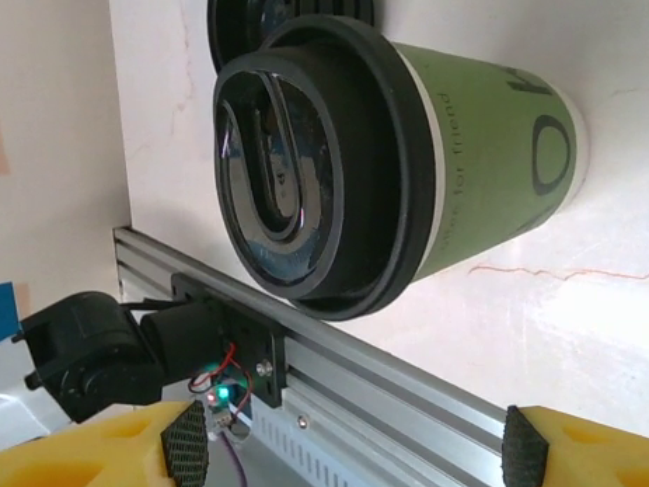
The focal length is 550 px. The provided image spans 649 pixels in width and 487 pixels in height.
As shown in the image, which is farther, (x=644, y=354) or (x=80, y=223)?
(x=80, y=223)

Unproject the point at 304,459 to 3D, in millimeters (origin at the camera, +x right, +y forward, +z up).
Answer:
(-15, 425, -165)

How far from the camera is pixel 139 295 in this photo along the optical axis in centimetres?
68.8

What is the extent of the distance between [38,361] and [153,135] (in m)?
0.26

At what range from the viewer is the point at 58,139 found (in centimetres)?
67.7

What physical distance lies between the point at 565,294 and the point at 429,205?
117 mm

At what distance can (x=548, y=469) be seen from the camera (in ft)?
0.24

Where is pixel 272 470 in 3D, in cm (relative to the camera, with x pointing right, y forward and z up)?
(-4.4, 47.5, -19.4)

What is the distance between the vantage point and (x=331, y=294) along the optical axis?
0.15m

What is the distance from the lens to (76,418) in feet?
1.27

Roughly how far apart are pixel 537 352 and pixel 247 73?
17.1 cm

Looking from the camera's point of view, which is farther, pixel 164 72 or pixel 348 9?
pixel 164 72

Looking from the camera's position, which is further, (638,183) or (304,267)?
(638,183)

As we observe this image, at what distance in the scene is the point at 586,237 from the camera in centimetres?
20.9

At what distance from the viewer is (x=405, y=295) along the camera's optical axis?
0.30m

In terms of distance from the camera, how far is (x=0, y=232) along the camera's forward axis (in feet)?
2.16

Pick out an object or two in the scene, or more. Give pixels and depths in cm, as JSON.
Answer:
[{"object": "coffee cup", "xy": [463, 164], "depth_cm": 14.3}]
